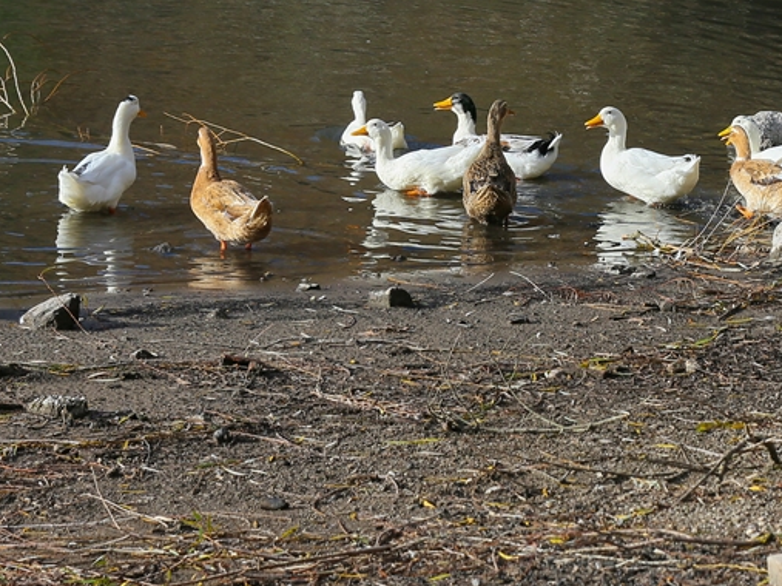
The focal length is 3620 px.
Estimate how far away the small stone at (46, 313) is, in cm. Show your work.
Endpoints: (20, 316), (79, 318)
Real span ≈ 21.7 cm
Span in the image = sqrt((79 - 20)^2 + (318 - 316)^2) = 59 px
Distance = focal length * real span / span in the image = 3620 * 21.7 / 59 = 1331.4 cm
